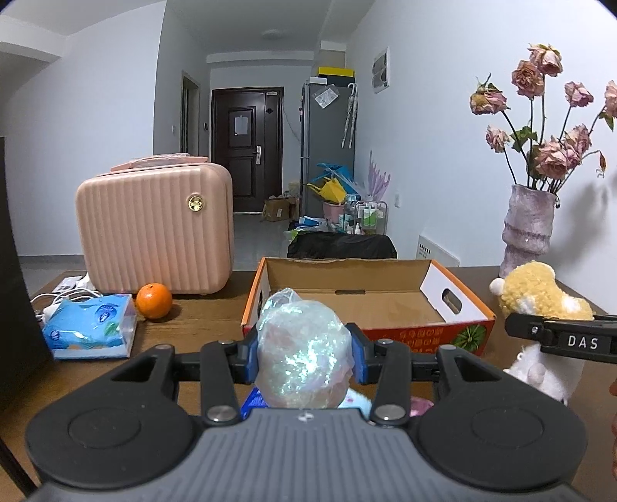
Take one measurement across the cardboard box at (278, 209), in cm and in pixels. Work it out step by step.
Real size ≈ 39.3 cm
Edges: (263, 209), (289, 209)
Size in the image = 289 - 263 = 26 px
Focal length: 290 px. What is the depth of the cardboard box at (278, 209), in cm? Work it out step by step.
Distance from the camera = focal length · real size / size in the image = 290 · 39.3 / 26 = 438.3 cm
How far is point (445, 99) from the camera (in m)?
1.158
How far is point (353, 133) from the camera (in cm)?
283.0
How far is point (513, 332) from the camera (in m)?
0.165
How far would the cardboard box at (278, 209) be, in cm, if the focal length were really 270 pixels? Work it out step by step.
Distance from the camera = focal length · real size / size in the image = 270 · 39.3 / 26 = 408.1 cm
